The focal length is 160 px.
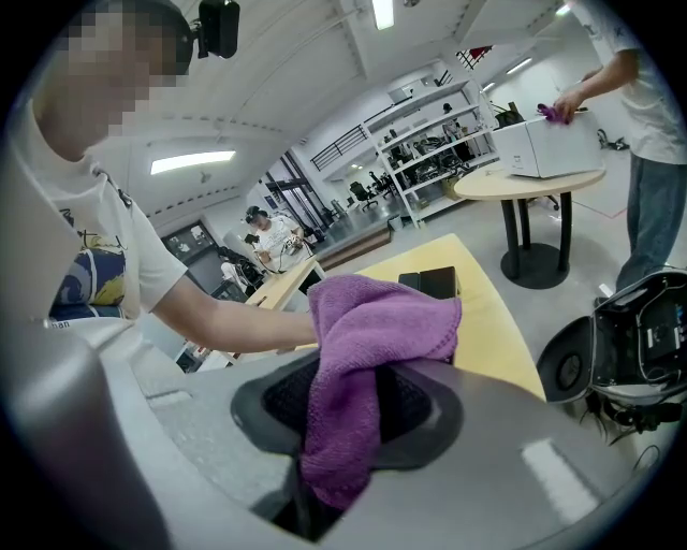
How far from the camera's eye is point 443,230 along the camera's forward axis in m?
2.030

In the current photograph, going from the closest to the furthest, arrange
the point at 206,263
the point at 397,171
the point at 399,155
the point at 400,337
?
the point at 400,337, the point at 397,171, the point at 206,263, the point at 399,155

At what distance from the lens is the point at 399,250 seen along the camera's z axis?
2.286m

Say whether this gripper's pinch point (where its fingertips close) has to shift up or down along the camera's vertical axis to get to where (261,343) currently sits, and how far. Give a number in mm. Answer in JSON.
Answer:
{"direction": "down", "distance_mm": 91}

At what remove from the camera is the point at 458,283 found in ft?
1.100

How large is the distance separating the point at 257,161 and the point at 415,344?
167.88 inches

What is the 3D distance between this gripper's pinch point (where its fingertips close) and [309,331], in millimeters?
246

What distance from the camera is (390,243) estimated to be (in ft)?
8.786

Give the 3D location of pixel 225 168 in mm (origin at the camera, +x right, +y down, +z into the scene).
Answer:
(-2272, -1978, 2312)

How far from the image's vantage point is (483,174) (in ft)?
2.658

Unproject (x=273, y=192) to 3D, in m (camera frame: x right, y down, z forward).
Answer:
(-2.395, -2.615, 4.685)

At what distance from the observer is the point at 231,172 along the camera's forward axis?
257.5cm

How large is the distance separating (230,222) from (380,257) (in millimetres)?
3262

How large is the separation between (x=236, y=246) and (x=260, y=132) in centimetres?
208.1

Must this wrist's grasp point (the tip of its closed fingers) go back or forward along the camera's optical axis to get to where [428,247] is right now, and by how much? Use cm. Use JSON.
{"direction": "forward", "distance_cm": 45.0}

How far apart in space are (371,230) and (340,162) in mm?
5418

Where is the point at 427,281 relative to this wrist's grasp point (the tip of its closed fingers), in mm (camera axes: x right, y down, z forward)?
(166, -36, 195)

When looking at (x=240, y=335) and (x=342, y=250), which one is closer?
(x=240, y=335)

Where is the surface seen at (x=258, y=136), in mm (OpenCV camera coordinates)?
(-1407, -2161, 1929)

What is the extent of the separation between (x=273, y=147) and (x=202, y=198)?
179.8 cm

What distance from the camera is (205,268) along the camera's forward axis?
2.587 meters

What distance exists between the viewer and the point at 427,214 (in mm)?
2349

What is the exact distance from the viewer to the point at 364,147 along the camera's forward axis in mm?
6238

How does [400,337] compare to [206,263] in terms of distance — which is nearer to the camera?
[400,337]

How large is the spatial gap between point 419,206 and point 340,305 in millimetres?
3039

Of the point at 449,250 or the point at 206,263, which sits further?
the point at 206,263

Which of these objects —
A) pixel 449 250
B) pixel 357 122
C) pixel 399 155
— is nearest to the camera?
pixel 449 250
